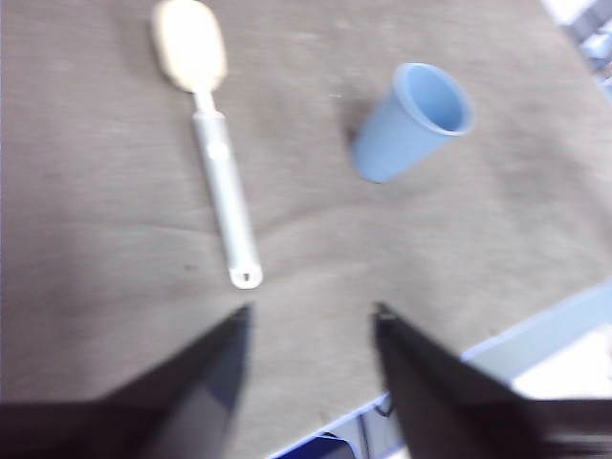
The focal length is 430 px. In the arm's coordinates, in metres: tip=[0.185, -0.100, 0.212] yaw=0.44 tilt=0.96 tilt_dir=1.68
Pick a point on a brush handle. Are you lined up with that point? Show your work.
Brush handle: at (220, 163)
Spot straight below the gripper: (187, 411)
Offset right in the image ≈ -0.004 m
Offset up in the image ≈ 0.193 m
Image right, in the arm's axes = (cos(yaw), sin(yaw)) = (cos(0.44), sin(0.44)) = (0.905, 0.426)
Image up, in the arm's axes = (-sin(yaw), cos(yaw)) = (-0.426, 0.905)
Move = offset right × image right + offset up × image up = -0.004 × (0.905, 0.426) + 0.193 × (-0.426, 0.905) = (-0.086, 0.173) m
New position = tip + move = (0.185, -0.100) + (-0.086, 0.173) = (0.099, 0.073) m
Distance to move = √((-0.086)² + 0.173²) = 0.193 m
Lined up (within 0.02 m)? 0.193 ≥ 0.02, so no
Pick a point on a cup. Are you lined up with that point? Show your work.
Cup: at (417, 133)
Spot straight below the gripper: (187, 411)
Offset right in the image ≈ 0.156 m
Offset up in the image ≈ 0.231 m
Image right, in the arm's axes = (cos(yaw), sin(yaw)) = (cos(0.44), sin(0.44)) = (0.905, 0.426)
Image up, in the arm's axes = (-sin(yaw), cos(yaw)) = (-0.426, 0.905)
Move = offset right × image right + offset up × image up = 0.156 × (0.905, 0.426) + 0.231 × (-0.426, 0.905) = (0.043, 0.276) m
New position = tip + move = (0.185, -0.100) + (0.043, 0.276) = (0.228, 0.176) m
Distance to move = √(0.043² + 0.276²) = 0.279 m
Lined up (within 0.02 m)? 0.279 ≥ 0.02, so no
